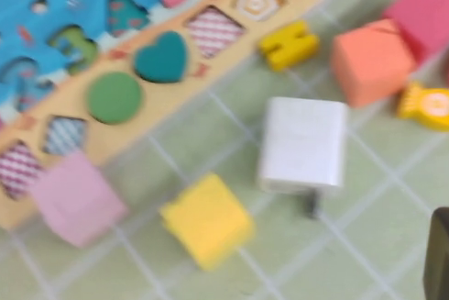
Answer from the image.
Input: Where in the image do you see a white block, and how far from the camera (in millimetres)? If it isn't there, say "can't see it".
Output: column 301, row 141, 320 millimetres
